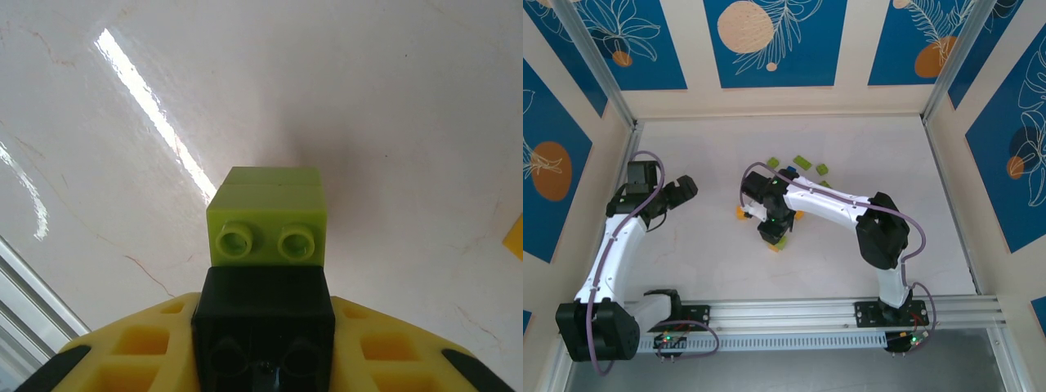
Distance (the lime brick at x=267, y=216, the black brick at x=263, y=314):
1.0 inches
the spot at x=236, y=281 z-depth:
3.2 inches
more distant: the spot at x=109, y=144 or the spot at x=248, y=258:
The spot at x=109, y=144
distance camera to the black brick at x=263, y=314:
2.8 inches
